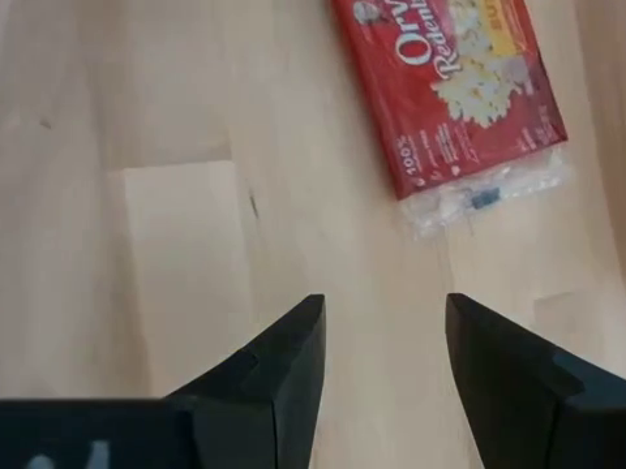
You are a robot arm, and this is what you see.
Q1. How far does the camera sit from the surface at 543,166?
A. 220 millimetres
B. 102 millimetres
C. 48 millimetres
D. 472 millimetres
A1. A.

Q2. What distance separates the surface at 234,110 from the camera?
A. 96 millimetres
B. 176 millimetres
C. 324 millimetres
D. 52 millimetres
A2. B.

Q3. How far does the surface at 112,313 sit from the surface at 565,21?
A. 276 millimetres
B. 185 millimetres
A3. A.

Q4. Could you estimate how far the surface at 112,313 is from the camera?
A. 158 millimetres
B. 77 millimetres
C. 18 millimetres
D. 37 millimetres
A4. A.

Q5. Can you tell how far the surface at 181,65 is from the camera?
A. 243 millimetres
B. 172 millimetres
C. 122 millimetres
D. 343 millimetres
A5. B.

Q6. How far into the scene is the surface at 537,26, counting from the camera?
A. 428 millimetres
B. 813 millimetres
C. 1545 millimetres
D. 225 millimetres
A6. D.

Q7. Say which is more distant from the camera: the surface at 565,21 or the surface at 256,263.
A. the surface at 256,263
B. the surface at 565,21
A7. B.

